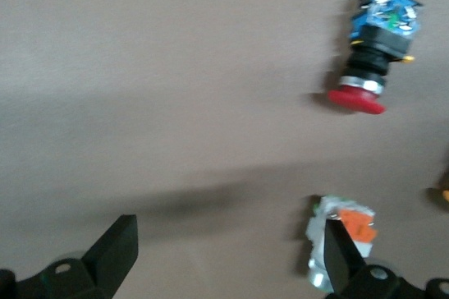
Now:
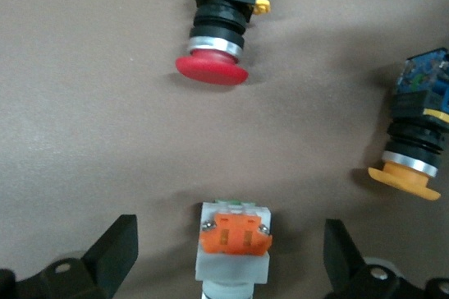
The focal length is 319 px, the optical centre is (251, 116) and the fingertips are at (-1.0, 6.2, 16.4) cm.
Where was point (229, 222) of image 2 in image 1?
[349, 216]
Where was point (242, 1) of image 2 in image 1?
[393, 55]
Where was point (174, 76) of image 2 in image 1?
[314, 96]
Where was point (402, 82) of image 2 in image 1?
out of view
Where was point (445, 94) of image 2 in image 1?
out of view
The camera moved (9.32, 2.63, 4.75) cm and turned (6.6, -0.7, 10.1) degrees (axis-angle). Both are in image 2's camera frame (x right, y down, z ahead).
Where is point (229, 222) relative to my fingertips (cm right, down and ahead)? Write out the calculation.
Same point in image 1: (349, 216)
Lens distortion: small
With the camera's turn undone = (349, 216) rotated by (-6.6, 0.7, -10.1) degrees = (377, 238)
Disparity in x = 377 - 229 = 148 px
Pixels from centre = 377 - 251 = 126 px
Depth = (focal length · move right - pixels from centre · move ahead) / disparity = (319 · 9.32 - 126 · 4.75) / 148 = (2973.08 - 598.5) / 148 = 2374.58 / 148 = 16.0 cm
Right of the camera = (x - centre x) · depth / focal length = (229 - 251) · 16.0 / 319 = -1.1 cm
Down from the camera = (y - centre y) · depth / focal length = (222 - 116) · 16.0 / 319 = 5.3 cm
Offset = (right, down, depth) - fingertips = (-1.1, 5.3, 16.0) - (-1.0, 6.2, 16.4) = (-0.1, -0.9, -0.4) cm
If I closed now, would that point be between the fingertips? yes
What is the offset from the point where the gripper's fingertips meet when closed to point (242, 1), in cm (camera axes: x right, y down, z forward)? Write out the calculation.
Same point in image 1: (393, 55)
Lens distortion: small
With the camera's turn undone = (393, 55) rotated by (-6.6, 0.7, -10.1) degrees = (385, 68)
Disparity in x = 385 - 242 = 143 px
Pixels from centre = 385 - 251 = 134 px
Depth = (focal length · move right - pixels from centre · move ahead) / disparity = (319 · 9.32 - 134 · 4.75) / 143 = (2973.08 - 636.5) / 143 = 2336.58 / 143 = 16.3 cm
Right of the camera = (x - centre x) · depth / focal length = (242 - 251) · 16.3 / 319 = -0.5 cm
Down from the camera = (y - centre y) · depth / focal length = (1 - 116) · 16.3 / 319 = -5.9 cm
Offset = (right, down, depth) - fingertips = (-0.5, -5.9, 16.3) - (-1.0, 6.2, 16.4) = (0.5, -12.1, -0.1) cm
If I closed now, would that point be between the fingertips? no
